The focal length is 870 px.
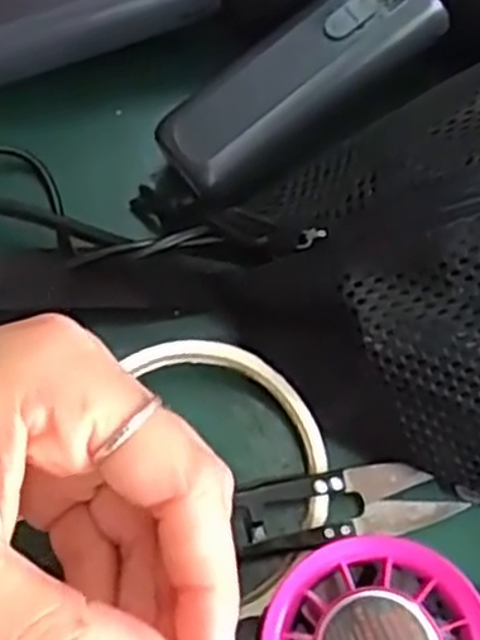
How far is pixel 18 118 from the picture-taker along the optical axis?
327mm

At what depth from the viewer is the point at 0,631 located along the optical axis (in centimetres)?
16.2

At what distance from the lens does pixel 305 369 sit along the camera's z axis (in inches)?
10.79

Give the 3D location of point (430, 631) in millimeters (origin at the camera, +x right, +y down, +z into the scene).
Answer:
(47, 77, 218)

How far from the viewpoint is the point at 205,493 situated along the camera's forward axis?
171 mm

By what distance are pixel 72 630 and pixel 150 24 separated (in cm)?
22.0

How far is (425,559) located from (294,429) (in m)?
0.07

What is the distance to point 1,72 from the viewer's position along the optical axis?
309 millimetres

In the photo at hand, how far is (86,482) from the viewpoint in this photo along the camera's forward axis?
0.19 meters

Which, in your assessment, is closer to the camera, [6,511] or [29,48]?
[6,511]

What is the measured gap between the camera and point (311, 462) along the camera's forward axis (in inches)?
10.94

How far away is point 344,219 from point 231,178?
0.162ft

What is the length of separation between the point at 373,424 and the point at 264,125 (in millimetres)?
104

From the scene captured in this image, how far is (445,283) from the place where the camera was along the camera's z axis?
0.808 ft

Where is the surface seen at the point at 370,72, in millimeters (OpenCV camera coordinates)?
(44, -84, 295)

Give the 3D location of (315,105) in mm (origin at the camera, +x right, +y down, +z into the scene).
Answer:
(25, -72, 292)

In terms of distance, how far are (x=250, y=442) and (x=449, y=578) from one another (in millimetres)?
86

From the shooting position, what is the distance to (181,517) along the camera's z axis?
0.17m

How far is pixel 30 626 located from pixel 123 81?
223 millimetres
